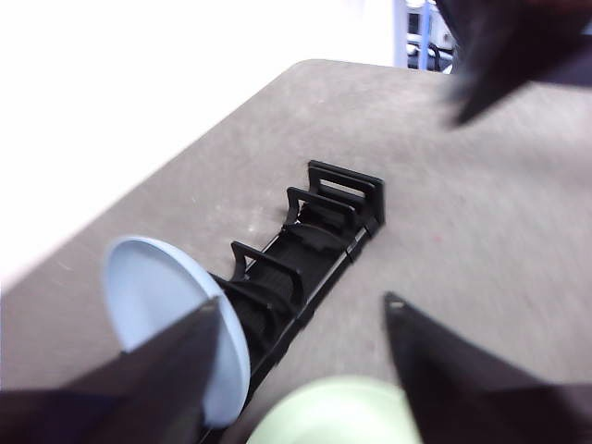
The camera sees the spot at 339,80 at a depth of 93.0 centimetres.
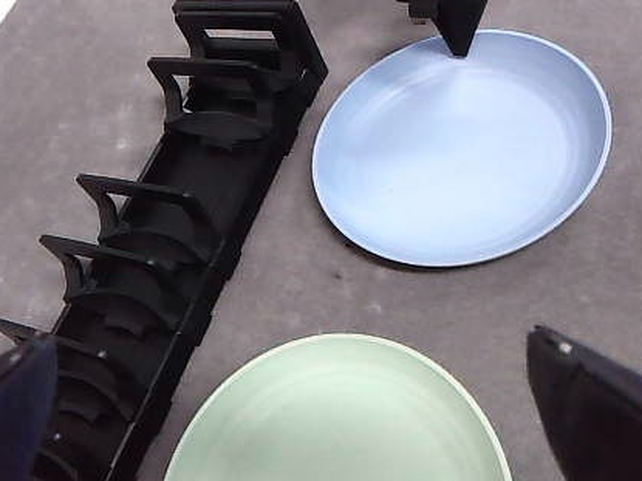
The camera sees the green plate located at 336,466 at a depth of 41.3 centimetres.
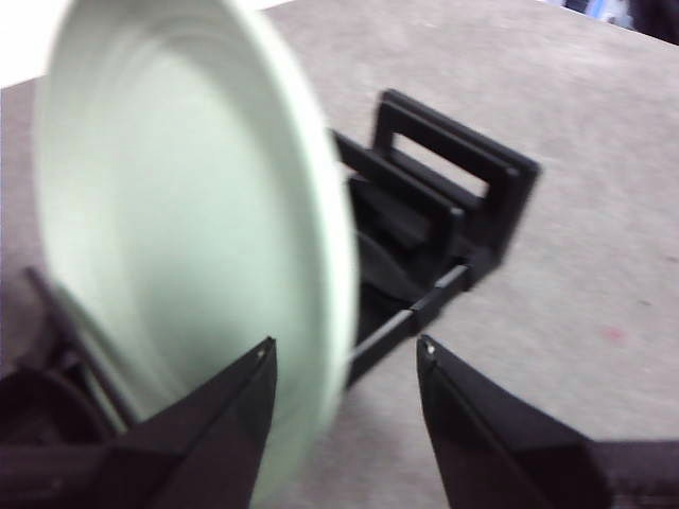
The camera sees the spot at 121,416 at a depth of 17.0 centimetres.
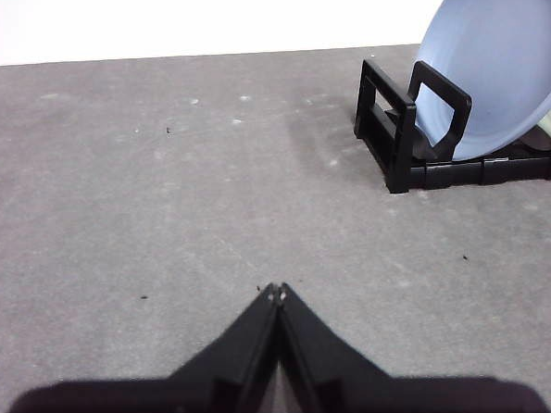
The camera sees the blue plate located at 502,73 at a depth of 36.3 centimetres.
